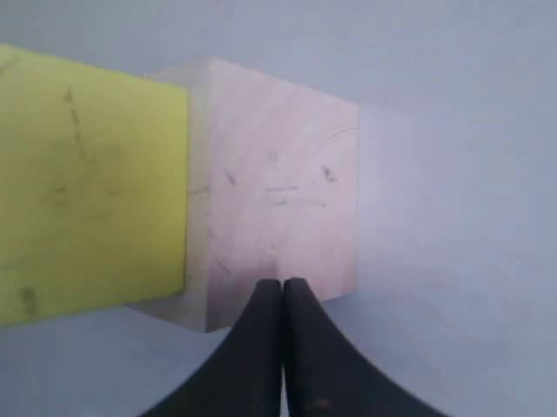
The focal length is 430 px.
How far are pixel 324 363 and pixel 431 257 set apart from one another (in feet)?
0.308

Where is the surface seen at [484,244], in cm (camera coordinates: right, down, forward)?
(6.9, 1.8, 14.5)

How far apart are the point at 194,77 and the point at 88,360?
30.3cm

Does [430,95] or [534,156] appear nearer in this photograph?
[534,156]

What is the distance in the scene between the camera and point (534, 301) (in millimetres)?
134

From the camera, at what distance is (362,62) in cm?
17.9

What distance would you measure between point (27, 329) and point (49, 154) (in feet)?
1.386

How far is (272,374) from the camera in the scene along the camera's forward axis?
76 mm

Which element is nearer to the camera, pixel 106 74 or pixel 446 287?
pixel 106 74

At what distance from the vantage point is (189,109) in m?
0.126

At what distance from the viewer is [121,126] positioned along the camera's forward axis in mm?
111

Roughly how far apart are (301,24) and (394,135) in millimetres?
74

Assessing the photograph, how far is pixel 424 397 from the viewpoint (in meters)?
0.157

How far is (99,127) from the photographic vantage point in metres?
0.107

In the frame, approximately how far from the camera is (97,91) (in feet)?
0.350

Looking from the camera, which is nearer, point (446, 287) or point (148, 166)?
point (148, 166)

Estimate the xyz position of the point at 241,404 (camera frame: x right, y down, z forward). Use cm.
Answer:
(-0.5, 3.1, 6.3)
